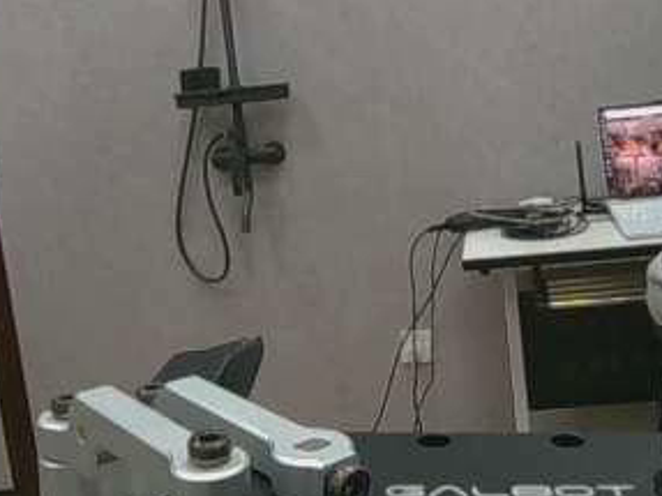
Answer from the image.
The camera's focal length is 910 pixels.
Tell me how far into the scene point (319, 56) sits, measured from the camera.
(A) 2.36 meters (B) 1.37 meters
Answer: (A)
Tell me how far into the scene point (414, 296) sits, measured from the camera.
(A) 1.64 meters (B) 0.73 meters (C) 1.10 meters (D) 2.46 meters
Answer: (D)
Tell me how far into the scene point (653, 54) sits, measured from the camera.
(A) 1.33 meters (B) 6.03 meters (C) 2.20 meters (D) 3.64 meters
Answer: (C)
Tell me how far into the scene point (462, 324) sits, measured from the camera.
(A) 0.85 meters (B) 1.44 meters (C) 2.43 meters
Answer: (C)
Tell me how far into the scene point (314, 400) sits, measured from the camera.
(A) 2.57 meters (B) 3.95 meters
Answer: (A)
Tell me how far into the scene point (211, 86) sits, measured from the camera.
(A) 2.33 meters (B) 1.35 meters
Answer: (A)
Checking: how far is point (600, 215) from my camera right now?
(A) 8.45 meters (B) 2.07 meters (C) 1.03 meters (D) 4.18 meters
Answer: (B)
What is the true 3D distance from point (600, 215) to point (414, 296)?
(A) 0.83 meters (B) 0.59 meters
Answer: (B)
